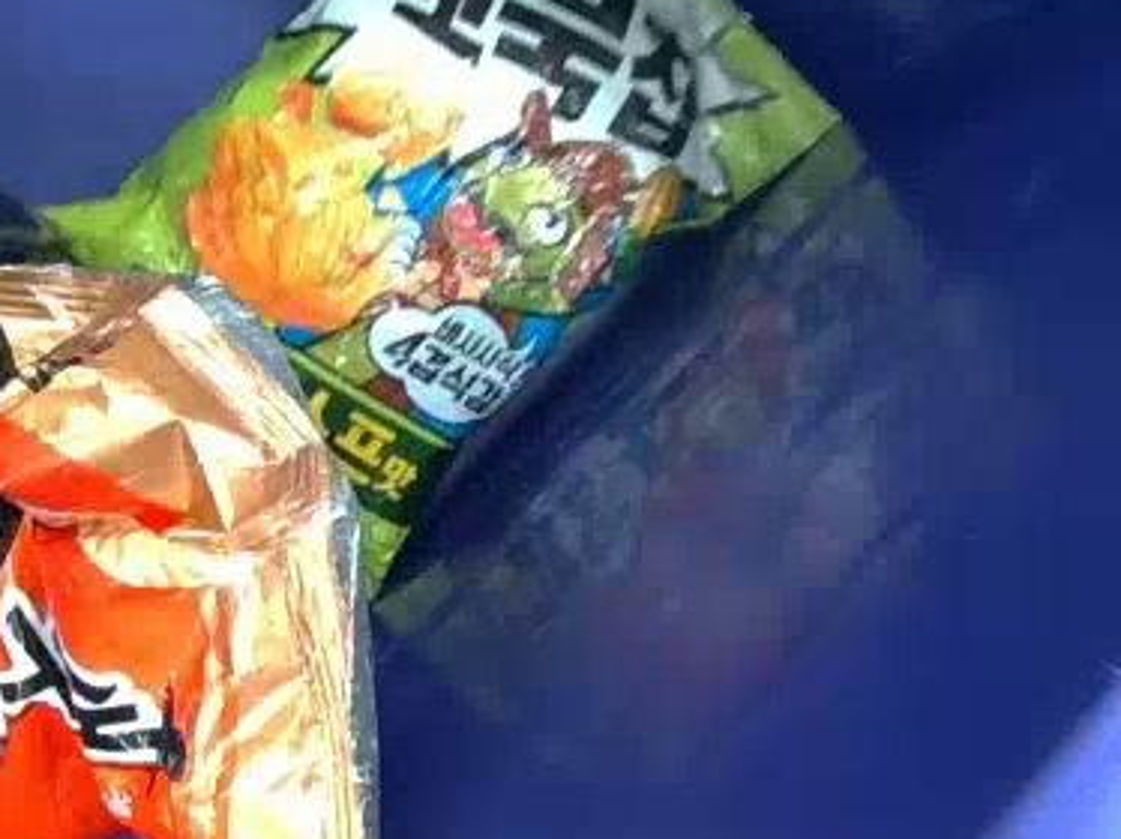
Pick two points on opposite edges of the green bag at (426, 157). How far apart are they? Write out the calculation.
Physical span ≈ 12.8 cm
Endpoints: (294, 20), (582, 317)
Span in pixels = sqrt((582 - 294)^2 + (317 - 20)^2) = 414 px
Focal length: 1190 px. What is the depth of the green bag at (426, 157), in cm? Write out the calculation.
Depth = focal length * physical span / span in pixels = 1190 * 12.8 / 414 = 36.8 cm
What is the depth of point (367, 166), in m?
0.355
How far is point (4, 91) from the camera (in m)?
0.391
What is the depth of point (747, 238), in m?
0.346
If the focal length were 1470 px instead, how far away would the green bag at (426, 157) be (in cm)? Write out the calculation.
Depth = focal length * physical span / span in pixels = 1470 * 12.8 / 414 = 45.4 cm
